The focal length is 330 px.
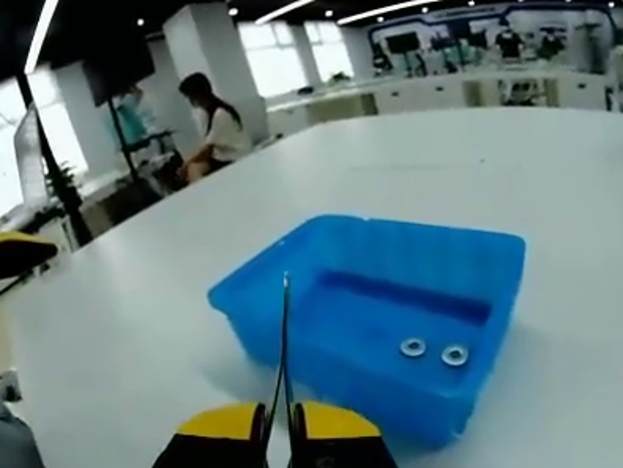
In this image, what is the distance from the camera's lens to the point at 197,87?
1965 mm

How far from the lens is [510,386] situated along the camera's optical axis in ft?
0.469

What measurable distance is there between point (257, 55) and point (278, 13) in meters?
0.879

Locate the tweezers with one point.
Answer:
(284, 325)

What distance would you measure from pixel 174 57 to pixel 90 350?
4577 mm

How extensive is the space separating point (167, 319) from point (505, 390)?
0.904 feet

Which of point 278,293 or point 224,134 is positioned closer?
point 278,293

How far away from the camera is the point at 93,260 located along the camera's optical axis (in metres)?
0.491

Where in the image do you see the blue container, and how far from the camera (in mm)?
[380, 301], 236 mm

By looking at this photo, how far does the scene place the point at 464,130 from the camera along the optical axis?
0.655 metres

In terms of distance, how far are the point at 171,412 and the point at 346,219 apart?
0.611 ft

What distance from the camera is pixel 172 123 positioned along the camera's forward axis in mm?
4153

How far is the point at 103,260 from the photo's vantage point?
0.476m

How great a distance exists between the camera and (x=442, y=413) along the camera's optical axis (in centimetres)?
11.3

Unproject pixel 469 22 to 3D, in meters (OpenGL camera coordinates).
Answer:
(2.642, 3.381, -4.145)

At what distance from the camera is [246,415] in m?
0.085

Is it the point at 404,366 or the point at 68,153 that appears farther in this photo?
the point at 68,153

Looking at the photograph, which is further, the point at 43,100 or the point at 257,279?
the point at 43,100

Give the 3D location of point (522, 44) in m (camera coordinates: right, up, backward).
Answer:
(3.301, 2.852, -3.703)
